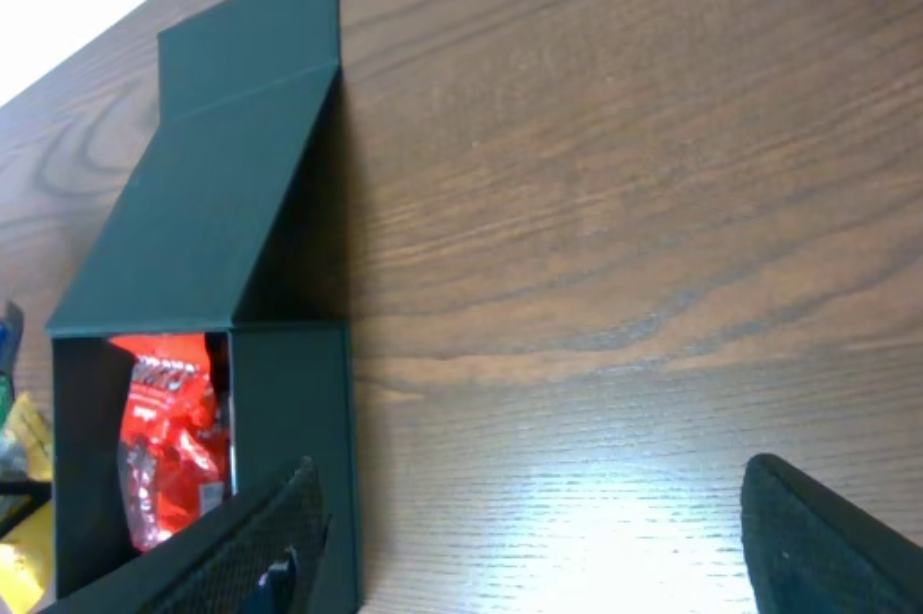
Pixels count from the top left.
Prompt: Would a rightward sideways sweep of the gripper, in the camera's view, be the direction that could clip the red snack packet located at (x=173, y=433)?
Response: no

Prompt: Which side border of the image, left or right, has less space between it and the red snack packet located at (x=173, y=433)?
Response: left

